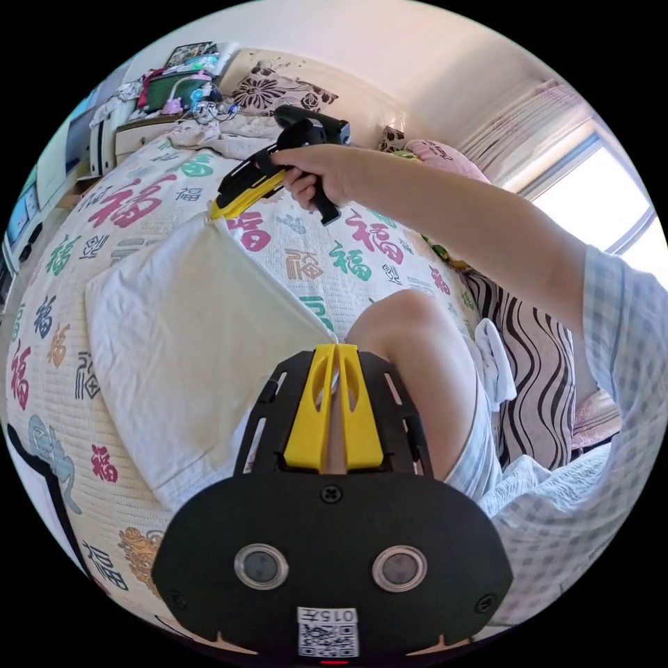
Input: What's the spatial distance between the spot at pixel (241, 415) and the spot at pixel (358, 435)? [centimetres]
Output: 20
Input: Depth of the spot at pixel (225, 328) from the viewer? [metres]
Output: 0.24
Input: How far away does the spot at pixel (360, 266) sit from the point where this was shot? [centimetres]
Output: 43
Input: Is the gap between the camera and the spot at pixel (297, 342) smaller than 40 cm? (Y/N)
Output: Y
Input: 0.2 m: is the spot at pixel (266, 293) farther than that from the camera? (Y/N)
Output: Y
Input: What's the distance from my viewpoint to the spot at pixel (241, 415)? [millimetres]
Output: 214
